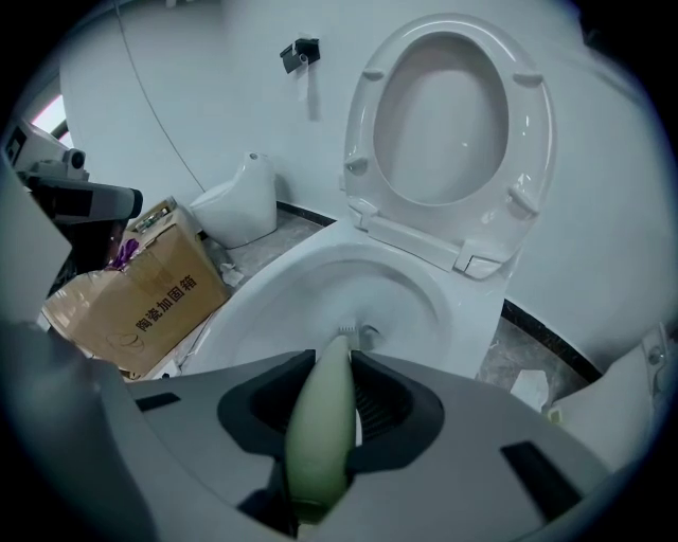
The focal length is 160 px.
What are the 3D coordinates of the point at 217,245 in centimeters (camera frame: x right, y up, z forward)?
(-105.9, 25.7, 122.9)

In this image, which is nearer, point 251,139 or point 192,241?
point 192,241

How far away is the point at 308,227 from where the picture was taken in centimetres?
121.6

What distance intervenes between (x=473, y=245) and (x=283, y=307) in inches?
13.79

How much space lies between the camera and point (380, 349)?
38.8cm

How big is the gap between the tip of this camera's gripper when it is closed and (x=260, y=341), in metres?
0.21

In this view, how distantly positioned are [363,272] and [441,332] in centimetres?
22.2

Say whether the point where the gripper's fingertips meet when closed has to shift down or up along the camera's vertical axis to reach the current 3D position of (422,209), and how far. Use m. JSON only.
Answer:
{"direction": "up", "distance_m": 0.156}

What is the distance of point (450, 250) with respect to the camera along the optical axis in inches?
8.73

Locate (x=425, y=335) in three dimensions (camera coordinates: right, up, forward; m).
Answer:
(0.174, -0.120, 0.279)

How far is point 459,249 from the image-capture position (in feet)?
0.71

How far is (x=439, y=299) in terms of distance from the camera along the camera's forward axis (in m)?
0.23

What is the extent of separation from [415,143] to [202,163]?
1769mm

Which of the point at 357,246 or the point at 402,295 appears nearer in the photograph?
the point at 357,246

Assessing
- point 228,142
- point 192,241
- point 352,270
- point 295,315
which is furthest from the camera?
point 228,142

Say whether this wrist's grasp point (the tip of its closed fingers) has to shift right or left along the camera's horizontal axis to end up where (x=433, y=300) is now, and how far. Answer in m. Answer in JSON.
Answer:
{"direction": "right", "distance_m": 0.168}

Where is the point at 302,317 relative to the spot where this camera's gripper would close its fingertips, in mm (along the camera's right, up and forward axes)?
(-69, -44, 242)

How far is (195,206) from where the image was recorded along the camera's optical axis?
2.661 ft

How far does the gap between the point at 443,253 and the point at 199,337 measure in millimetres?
979

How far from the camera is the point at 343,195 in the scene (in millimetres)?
875

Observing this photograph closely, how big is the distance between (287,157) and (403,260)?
119.6cm

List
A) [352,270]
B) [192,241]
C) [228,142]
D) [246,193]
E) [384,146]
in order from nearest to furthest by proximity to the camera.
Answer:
1. [384,146]
2. [352,270]
3. [192,241]
4. [246,193]
5. [228,142]

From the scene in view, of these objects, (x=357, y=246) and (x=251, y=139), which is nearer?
(x=357, y=246)

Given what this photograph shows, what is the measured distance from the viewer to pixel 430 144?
0.719 ft

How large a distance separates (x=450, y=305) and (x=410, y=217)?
0.16 metres

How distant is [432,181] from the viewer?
249 millimetres

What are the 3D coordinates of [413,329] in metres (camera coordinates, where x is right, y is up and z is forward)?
(0.168, -0.122, 0.319)
